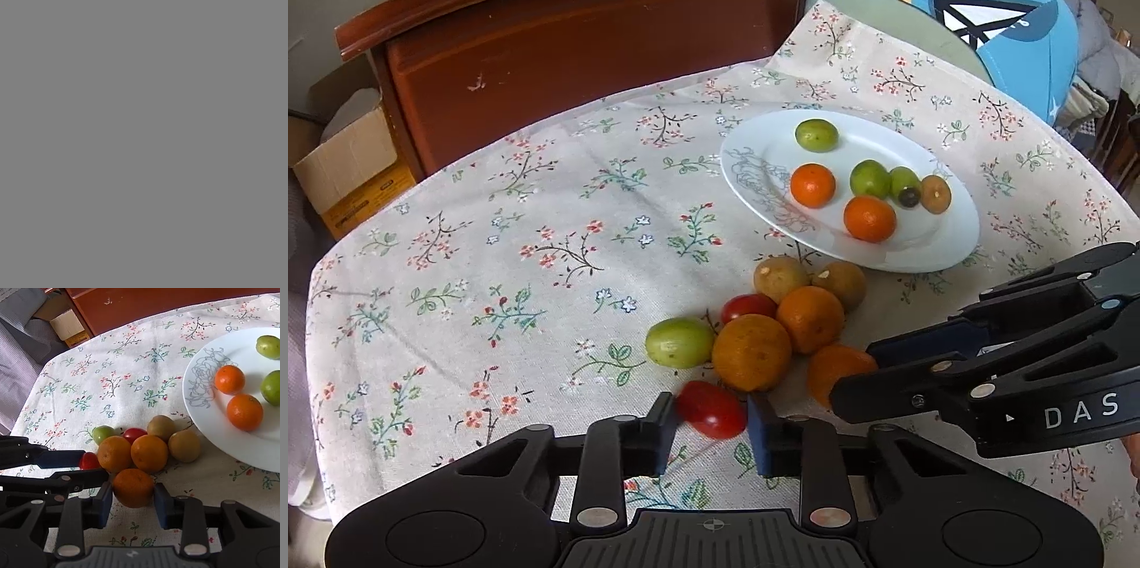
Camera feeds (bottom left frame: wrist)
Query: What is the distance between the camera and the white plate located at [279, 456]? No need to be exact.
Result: 14 centimeters
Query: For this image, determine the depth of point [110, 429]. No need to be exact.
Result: 22 centimeters
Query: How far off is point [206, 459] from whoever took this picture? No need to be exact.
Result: 18 centimeters
